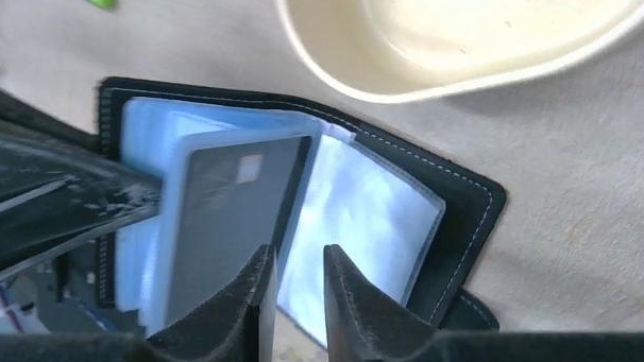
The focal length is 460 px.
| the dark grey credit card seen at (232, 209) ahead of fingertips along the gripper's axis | 22 mm. |
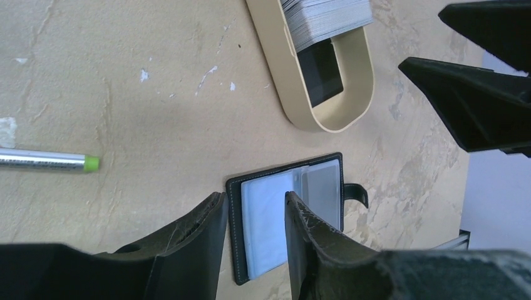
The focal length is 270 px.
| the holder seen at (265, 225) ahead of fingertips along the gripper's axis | 41 mm. |
